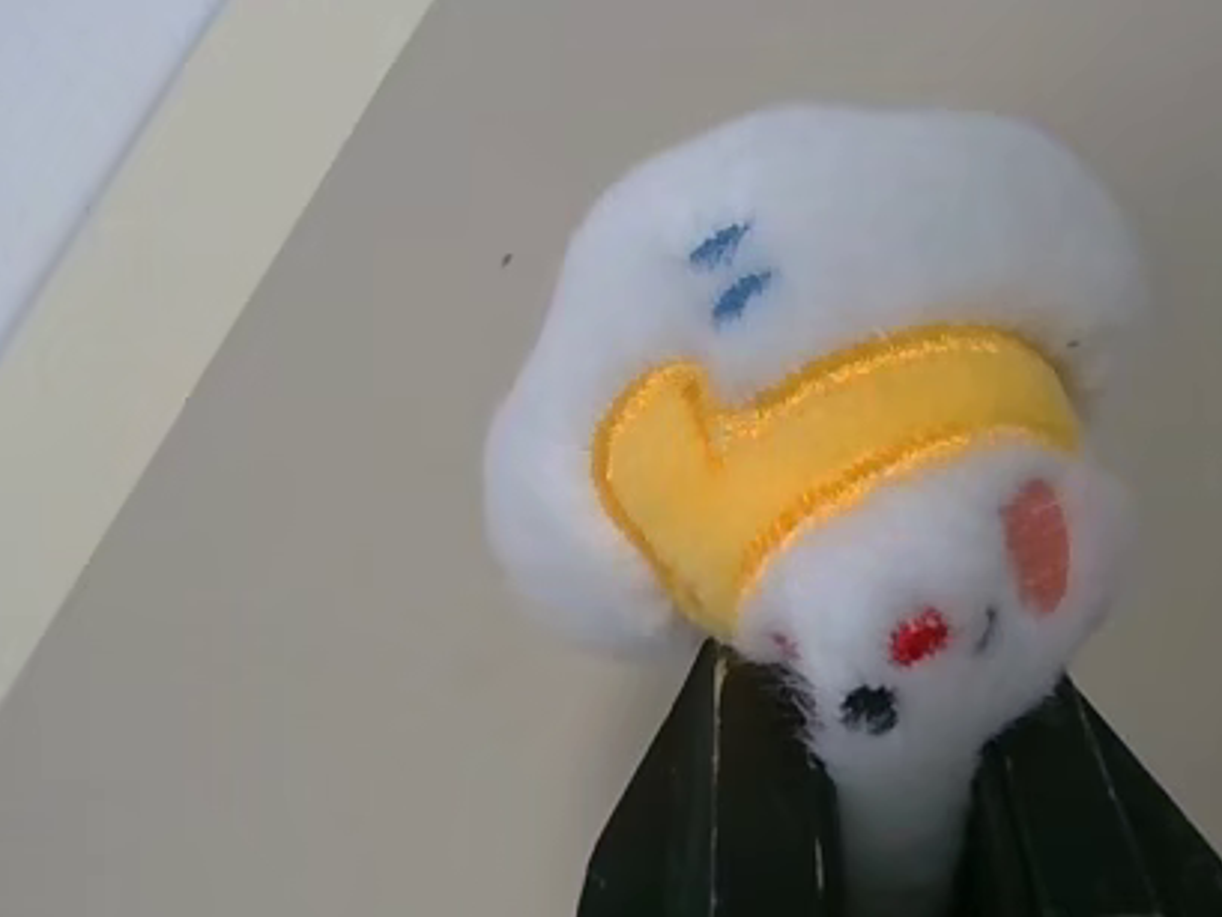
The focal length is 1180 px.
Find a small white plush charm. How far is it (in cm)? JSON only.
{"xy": [793, 428], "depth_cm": 7.1}
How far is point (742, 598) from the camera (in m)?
0.071
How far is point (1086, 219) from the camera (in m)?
0.080
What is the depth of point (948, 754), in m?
0.068
